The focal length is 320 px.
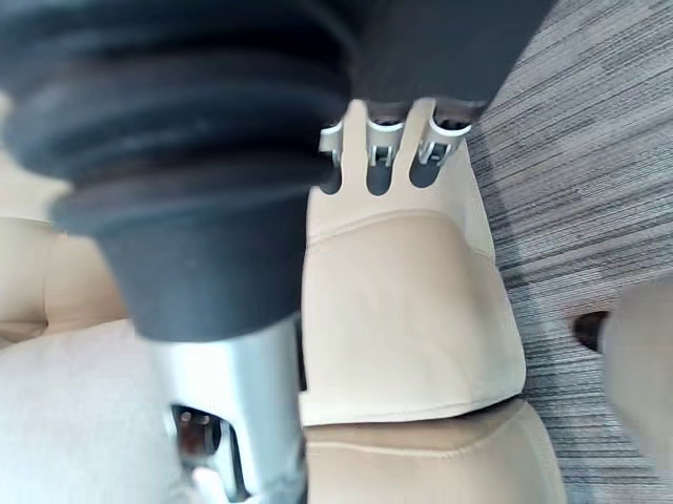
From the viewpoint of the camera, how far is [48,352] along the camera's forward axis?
40.9 centimetres

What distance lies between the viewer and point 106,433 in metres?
0.35

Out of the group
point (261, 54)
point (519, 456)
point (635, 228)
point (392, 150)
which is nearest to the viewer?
point (261, 54)

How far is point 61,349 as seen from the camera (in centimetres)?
40.9

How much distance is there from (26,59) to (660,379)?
0.35 metres

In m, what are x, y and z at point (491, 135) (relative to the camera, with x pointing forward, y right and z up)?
(0.651, 0.338, 0.264)

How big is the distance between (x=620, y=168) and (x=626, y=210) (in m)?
0.07

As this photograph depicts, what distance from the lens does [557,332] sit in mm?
524

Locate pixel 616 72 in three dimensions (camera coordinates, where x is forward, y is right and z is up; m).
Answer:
(0.531, 0.498, 0.329)

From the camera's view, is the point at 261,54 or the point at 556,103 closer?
the point at 261,54

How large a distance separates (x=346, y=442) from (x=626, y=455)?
0.45 metres

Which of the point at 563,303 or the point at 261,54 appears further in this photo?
the point at 563,303

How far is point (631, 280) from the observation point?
47.5 cm

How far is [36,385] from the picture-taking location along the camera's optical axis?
377 mm

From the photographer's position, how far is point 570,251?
532 millimetres

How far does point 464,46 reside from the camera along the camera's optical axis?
6.8 centimetres

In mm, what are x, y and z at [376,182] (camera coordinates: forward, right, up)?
(207, 32, 53)

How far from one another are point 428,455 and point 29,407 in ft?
1.45

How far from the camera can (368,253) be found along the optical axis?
1.104 feet

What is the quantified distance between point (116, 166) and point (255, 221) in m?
0.02

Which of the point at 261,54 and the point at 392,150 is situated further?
the point at 392,150

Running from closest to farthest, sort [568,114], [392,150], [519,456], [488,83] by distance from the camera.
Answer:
1. [488,83]
2. [392,150]
3. [519,456]
4. [568,114]

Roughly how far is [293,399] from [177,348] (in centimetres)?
2.5
